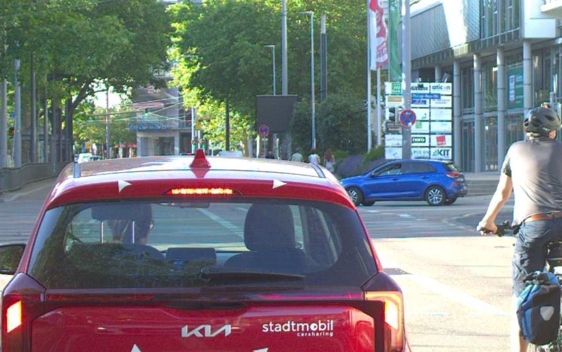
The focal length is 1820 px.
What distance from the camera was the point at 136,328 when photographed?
6363mm

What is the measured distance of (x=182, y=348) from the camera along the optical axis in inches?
249

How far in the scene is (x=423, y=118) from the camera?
61452 mm

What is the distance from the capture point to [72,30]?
2590 inches

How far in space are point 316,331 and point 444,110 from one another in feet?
210

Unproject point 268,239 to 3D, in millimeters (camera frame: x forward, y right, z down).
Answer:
(6511, -43, 226)

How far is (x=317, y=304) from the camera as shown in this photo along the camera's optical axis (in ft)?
21.0

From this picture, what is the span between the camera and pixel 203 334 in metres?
6.37

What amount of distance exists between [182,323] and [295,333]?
0.40 m

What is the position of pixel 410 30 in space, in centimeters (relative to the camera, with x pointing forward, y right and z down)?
(7557, 538, -600)

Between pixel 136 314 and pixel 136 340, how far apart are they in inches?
3.6

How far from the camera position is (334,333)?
6.41 meters

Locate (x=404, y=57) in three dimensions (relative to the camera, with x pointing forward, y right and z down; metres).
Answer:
(75.94, 5.18, -4.93)

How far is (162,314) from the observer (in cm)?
633

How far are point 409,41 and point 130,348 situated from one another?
229ft

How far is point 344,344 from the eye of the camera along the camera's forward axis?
634 cm
